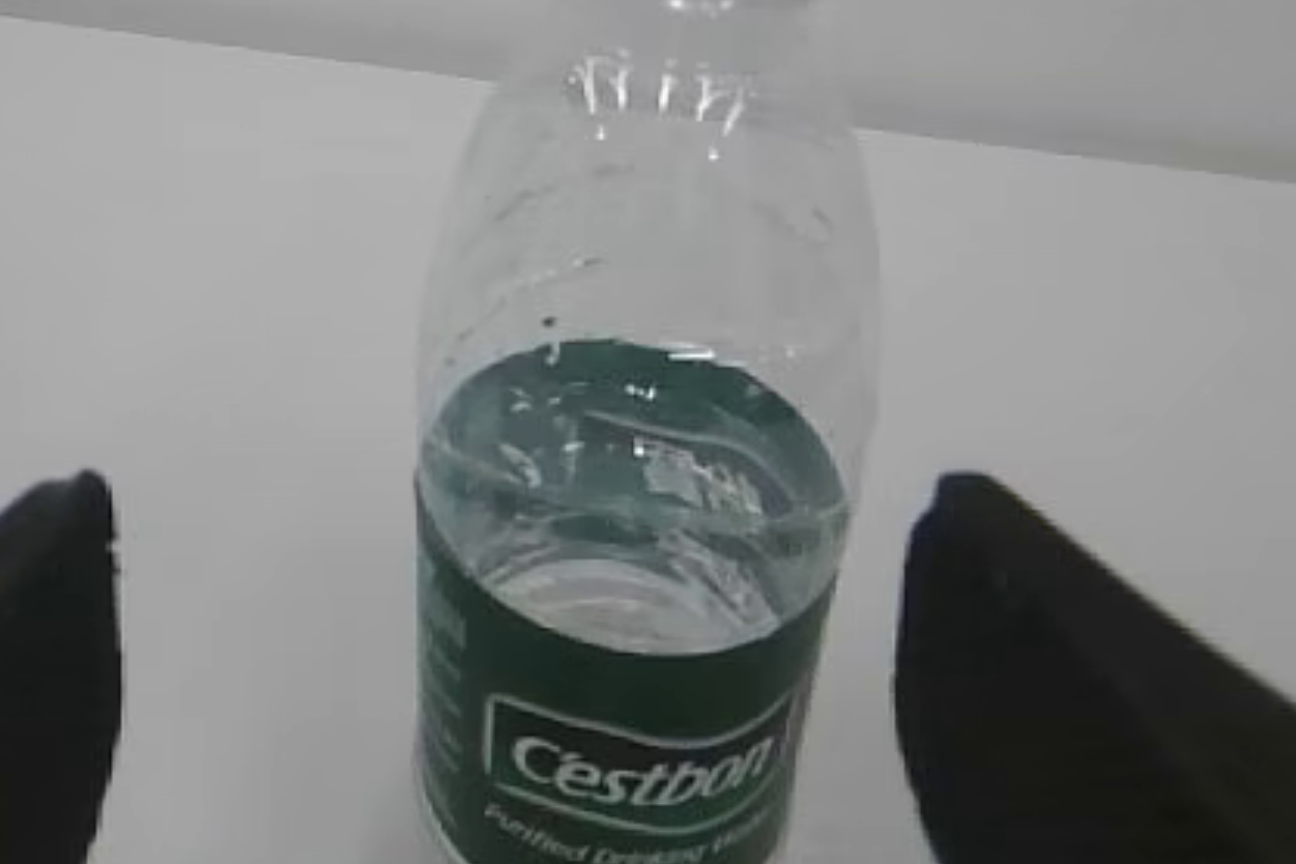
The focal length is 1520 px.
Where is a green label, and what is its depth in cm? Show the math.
Position in the image: (610, 784)
Opposite edges: (420, 699), (791, 776)
Apparent size = √((791 - 420)² + (776 - 699)²) = 379 px
Actual size ≈ 5.2 cm
Depth = focal length × actual size / apparent size = 1520 × 5.2 / 379 = 20.9 cm
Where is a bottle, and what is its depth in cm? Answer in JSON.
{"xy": [651, 287], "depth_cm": 17.1}
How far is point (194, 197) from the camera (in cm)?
41.1
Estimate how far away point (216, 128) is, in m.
0.443
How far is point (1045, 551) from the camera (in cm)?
10.1
